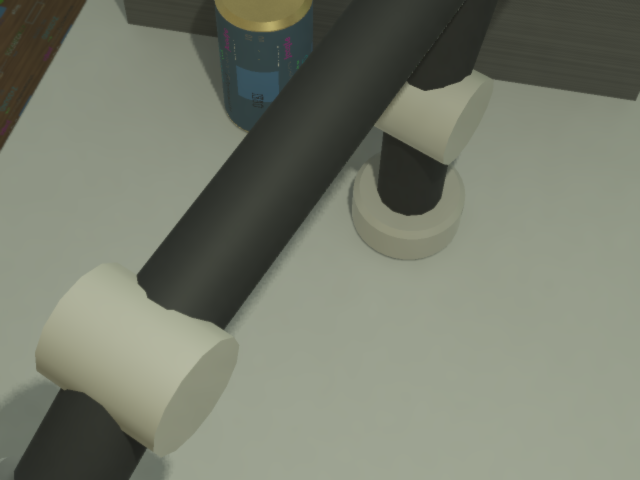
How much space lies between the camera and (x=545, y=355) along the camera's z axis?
0.72 meters

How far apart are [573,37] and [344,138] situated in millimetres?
351

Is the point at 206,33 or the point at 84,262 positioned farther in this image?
the point at 206,33

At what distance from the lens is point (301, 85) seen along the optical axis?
1.649 ft

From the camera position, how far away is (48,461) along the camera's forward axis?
0.45 m

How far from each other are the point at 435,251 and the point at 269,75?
6.55 inches

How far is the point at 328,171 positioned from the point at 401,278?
0.873 feet

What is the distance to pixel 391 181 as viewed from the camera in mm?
713

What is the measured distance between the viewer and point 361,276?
0.75 meters

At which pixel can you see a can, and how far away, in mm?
[260,52], 728 mm

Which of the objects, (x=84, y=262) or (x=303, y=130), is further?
(x=84, y=262)

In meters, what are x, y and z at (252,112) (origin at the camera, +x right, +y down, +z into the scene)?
(-0.049, -0.092, 0.786)

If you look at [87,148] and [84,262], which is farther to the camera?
[87,148]

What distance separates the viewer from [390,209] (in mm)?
739

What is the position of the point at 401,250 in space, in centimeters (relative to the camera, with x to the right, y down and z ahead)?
(5.6, 0.7, 74.6)

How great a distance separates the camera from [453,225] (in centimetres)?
74.3

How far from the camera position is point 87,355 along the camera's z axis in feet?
1.45

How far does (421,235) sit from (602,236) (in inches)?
5.41
